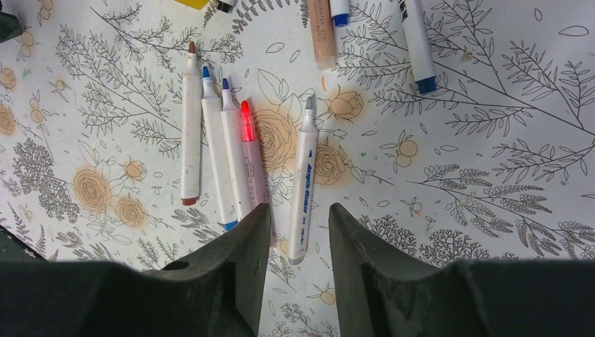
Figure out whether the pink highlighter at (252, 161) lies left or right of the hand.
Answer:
Easy: left.
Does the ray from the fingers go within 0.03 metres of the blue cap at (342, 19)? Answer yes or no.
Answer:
no
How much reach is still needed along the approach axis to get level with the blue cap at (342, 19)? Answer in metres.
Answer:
I'd say 0.087 metres.
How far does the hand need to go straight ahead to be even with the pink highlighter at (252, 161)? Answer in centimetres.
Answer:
Close to 5.1 centimetres.
